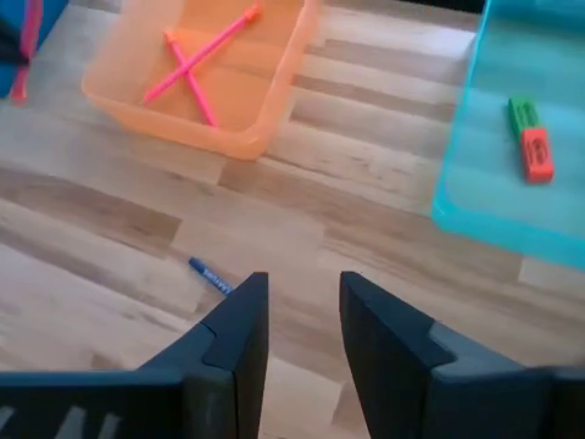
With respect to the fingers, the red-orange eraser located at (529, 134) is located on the right.
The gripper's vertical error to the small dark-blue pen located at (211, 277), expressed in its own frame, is 123 millimeters down.
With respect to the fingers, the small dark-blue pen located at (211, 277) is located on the left.
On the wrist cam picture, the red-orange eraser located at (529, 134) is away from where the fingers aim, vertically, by 3 millimeters up.
